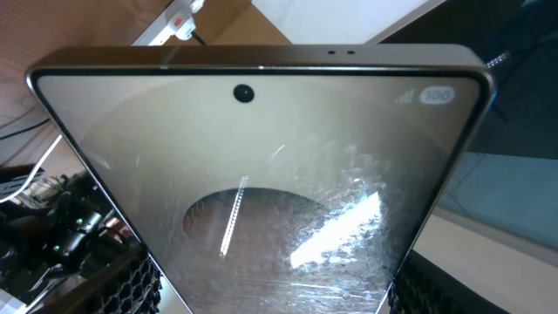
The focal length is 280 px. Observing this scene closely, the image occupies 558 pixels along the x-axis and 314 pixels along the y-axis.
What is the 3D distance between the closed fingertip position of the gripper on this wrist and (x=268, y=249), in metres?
0.013

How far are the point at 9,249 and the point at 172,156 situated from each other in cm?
54.4

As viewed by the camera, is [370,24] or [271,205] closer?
[271,205]

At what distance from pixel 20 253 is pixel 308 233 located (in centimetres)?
55.0

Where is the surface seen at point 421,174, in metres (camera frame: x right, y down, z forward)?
(0.031, 0.004, 0.063)

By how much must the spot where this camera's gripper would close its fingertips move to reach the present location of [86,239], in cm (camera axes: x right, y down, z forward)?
(-31.7, 10.1, 36.4)

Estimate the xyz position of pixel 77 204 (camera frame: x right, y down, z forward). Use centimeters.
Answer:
(-32.4, 7.5, 44.6)

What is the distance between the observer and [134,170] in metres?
0.069

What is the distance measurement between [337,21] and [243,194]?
768 millimetres

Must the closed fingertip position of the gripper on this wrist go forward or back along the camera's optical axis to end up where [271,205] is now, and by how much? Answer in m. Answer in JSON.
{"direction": "back", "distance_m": 0.022}

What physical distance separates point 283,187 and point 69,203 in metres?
0.512

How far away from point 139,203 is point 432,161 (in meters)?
0.073

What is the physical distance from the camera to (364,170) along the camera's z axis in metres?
0.064

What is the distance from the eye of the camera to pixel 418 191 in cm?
6.6

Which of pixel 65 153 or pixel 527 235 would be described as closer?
pixel 65 153

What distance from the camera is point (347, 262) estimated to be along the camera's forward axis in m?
0.085

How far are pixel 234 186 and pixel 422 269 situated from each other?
2.09 inches

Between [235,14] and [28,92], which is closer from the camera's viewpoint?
[28,92]

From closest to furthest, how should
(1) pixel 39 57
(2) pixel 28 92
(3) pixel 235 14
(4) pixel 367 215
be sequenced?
(4) pixel 367 215 < (1) pixel 39 57 < (2) pixel 28 92 < (3) pixel 235 14

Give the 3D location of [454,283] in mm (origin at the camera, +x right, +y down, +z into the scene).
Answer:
(40, 30, 65)

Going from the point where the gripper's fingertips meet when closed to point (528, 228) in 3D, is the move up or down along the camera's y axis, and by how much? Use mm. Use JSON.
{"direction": "down", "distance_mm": 220}

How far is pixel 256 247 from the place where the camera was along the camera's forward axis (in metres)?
0.084

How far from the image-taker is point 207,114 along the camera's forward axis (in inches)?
2.28

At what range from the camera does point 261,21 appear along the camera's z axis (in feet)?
3.423

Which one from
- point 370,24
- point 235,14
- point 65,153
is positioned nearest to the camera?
point 370,24

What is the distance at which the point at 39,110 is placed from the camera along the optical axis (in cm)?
49.5

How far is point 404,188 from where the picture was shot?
0.066 metres
